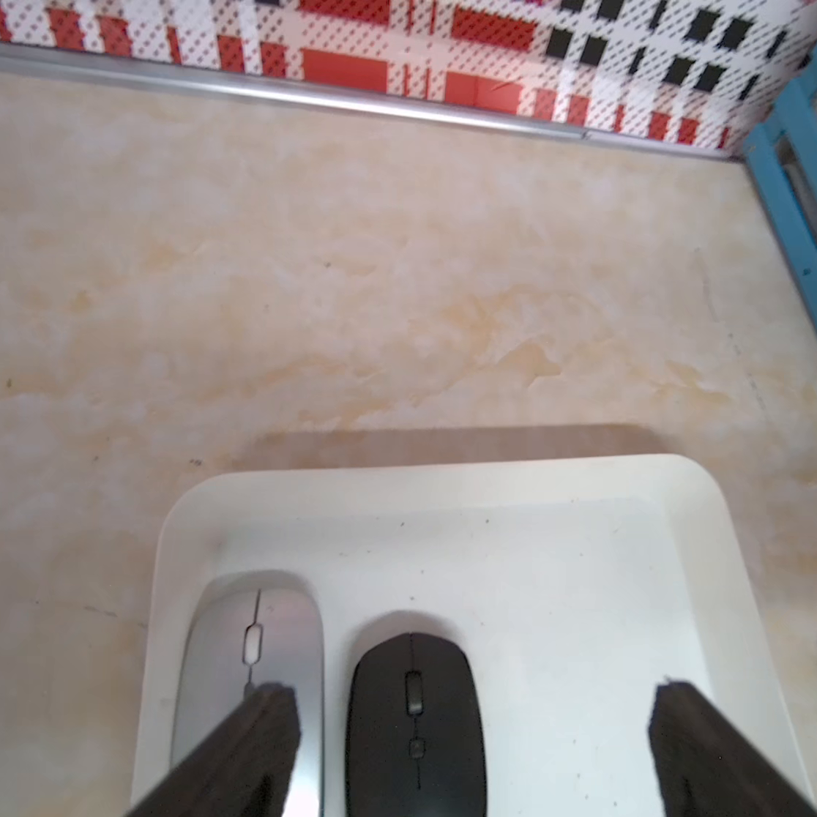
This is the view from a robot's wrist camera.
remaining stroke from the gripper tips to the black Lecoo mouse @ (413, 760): 59 millimetres
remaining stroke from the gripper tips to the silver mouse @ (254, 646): 85 millimetres
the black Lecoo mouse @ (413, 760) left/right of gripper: left
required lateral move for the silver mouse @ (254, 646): left
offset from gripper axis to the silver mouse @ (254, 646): left by 90 millimetres, down by 81 millimetres
